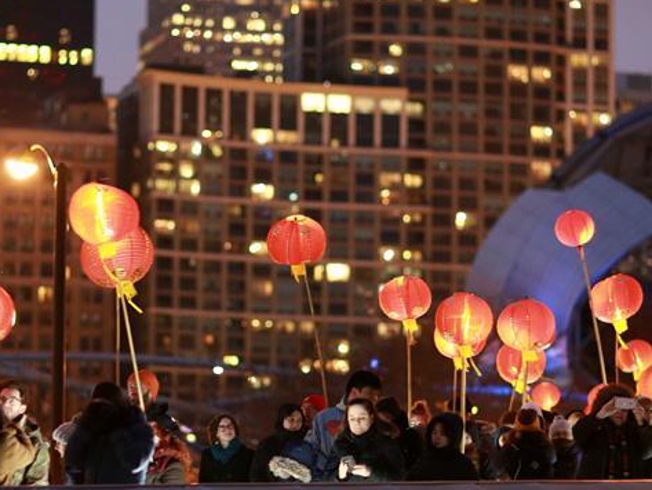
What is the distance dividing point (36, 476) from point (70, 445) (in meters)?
0.78

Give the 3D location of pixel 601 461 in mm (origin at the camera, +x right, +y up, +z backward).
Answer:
(1809, -1420, -14215)

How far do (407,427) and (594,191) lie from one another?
56.0 metres

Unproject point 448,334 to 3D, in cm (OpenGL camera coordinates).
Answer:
(130, -95, -2297)

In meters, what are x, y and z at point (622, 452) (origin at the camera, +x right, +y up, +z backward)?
(1.95, -1.36, -14.28)

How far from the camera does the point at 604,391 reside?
14661 mm

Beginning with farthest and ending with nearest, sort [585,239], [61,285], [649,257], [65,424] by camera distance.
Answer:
[649,257] > [585,239] > [61,285] > [65,424]

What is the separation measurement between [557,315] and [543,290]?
107 cm

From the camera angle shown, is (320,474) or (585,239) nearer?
(320,474)

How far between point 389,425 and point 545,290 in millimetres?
57405

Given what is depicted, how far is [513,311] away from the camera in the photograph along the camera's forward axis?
24592 millimetres

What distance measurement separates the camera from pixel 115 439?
1164cm

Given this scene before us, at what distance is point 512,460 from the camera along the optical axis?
13.9m

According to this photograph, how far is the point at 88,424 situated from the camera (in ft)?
38.3

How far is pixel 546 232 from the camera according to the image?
7029cm

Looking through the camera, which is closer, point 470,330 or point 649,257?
point 470,330

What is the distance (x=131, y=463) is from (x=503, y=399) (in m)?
63.5

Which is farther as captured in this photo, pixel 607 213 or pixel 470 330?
pixel 607 213

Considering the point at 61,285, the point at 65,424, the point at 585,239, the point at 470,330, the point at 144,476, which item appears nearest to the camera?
the point at 144,476

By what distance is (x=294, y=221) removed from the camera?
22.3 meters

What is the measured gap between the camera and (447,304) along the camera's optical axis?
76.2 feet

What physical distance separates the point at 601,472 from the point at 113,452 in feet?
12.9

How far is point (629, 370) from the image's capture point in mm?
28581
